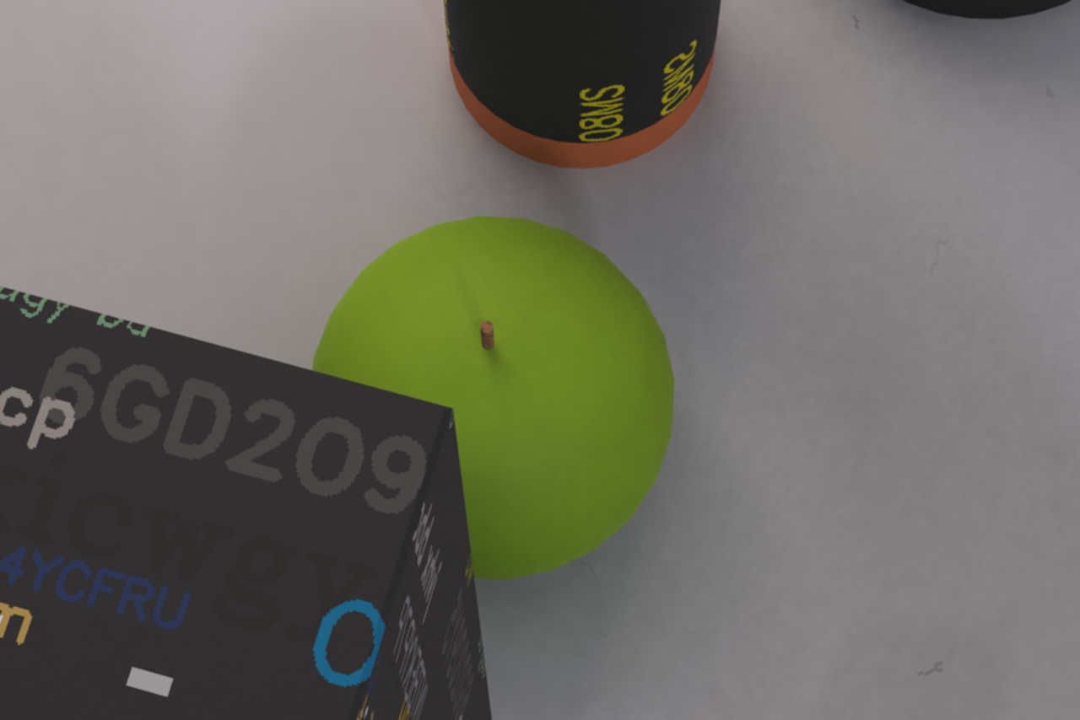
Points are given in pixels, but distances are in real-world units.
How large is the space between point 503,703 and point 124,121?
162 mm

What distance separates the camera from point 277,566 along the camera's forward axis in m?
0.30

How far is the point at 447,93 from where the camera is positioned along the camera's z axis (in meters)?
0.64

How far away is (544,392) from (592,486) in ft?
0.07

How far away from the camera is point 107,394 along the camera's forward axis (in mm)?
307

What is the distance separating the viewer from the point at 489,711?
1.516 ft

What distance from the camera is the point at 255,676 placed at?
0.972 feet

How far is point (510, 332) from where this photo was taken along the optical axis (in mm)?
551

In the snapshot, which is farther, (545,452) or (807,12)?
(807,12)

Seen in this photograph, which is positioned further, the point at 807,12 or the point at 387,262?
the point at 807,12

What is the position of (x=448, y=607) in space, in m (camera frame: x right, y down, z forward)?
(-0.012, 0.032, 0.356)

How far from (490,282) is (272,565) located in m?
0.26

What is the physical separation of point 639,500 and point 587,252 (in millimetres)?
52

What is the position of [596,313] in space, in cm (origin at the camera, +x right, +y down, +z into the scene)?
(1.1, -0.9, 55.8)

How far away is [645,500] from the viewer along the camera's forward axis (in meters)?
0.61

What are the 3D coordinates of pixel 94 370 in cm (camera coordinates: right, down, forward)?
(-4.9, 0.1, 30.8)

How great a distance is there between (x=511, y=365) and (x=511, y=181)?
0.10 m

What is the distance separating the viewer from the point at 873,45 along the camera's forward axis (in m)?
0.65

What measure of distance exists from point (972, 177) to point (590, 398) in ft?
0.43

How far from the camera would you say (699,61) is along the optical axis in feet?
2.02

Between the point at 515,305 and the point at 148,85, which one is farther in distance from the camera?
the point at 148,85
